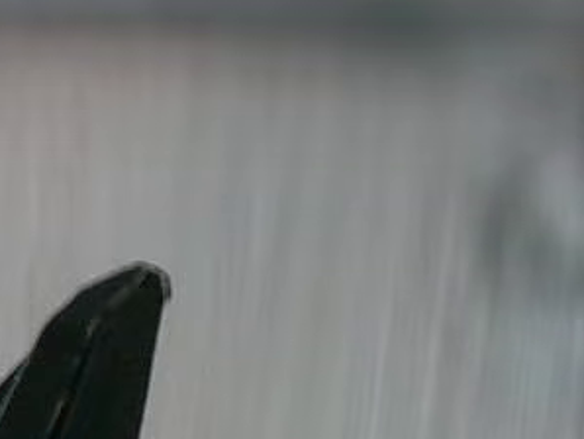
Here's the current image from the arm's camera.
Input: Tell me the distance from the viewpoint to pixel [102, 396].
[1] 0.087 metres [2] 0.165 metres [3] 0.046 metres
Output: [1]
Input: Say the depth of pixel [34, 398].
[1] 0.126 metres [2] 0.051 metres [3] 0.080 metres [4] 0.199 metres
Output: [3]
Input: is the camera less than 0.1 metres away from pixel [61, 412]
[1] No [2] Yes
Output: [2]
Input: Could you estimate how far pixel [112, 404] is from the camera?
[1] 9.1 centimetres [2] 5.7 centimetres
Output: [1]
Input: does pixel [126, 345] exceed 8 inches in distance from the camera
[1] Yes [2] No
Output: [2]
